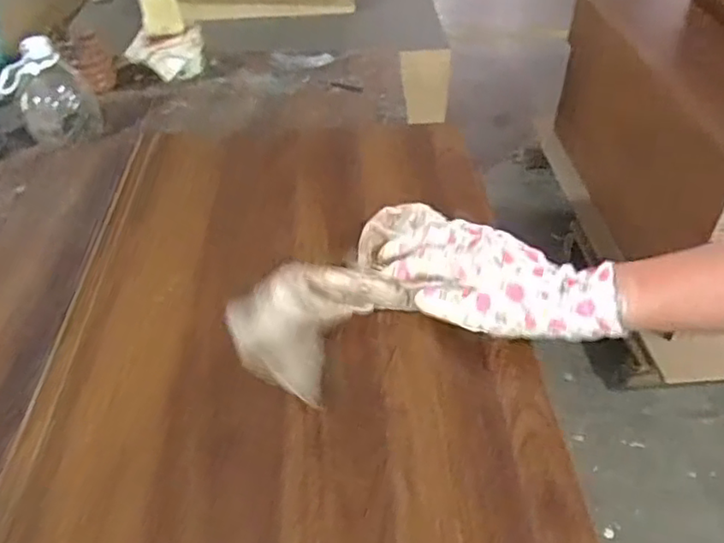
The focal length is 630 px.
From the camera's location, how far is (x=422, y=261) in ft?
1.506

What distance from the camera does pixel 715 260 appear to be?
1.257ft

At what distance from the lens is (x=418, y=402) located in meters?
0.419

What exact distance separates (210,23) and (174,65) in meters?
0.985

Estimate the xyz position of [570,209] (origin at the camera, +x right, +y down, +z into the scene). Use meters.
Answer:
(0.573, -0.171, 1.731)

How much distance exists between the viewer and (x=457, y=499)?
363 millimetres

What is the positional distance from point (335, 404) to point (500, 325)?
0.123m

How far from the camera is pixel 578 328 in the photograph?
0.415 m

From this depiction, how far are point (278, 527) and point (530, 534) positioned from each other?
0.464 feet

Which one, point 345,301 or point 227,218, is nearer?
point 345,301

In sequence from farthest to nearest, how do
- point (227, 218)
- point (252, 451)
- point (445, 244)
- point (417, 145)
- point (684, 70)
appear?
point (684, 70)
point (417, 145)
point (227, 218)
point (445, 244)
point (252, 451)

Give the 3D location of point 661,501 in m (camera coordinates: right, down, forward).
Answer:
(0.611, 0.468, 1.282)

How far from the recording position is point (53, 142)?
0.745 m

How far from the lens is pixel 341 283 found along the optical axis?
17.99 inches

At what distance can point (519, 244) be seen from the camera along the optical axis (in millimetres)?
454

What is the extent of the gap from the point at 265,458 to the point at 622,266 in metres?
0.262

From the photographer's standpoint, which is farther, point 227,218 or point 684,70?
point 684,70

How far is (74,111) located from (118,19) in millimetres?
1168

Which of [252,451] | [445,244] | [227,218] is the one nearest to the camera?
[252,451]

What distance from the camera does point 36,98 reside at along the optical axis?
737 mm

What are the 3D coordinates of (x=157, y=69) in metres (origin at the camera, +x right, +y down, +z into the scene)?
(-0.276, -0.271, 0.847)

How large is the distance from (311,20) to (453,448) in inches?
66.52

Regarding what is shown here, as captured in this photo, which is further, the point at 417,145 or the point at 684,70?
the point at 684,70
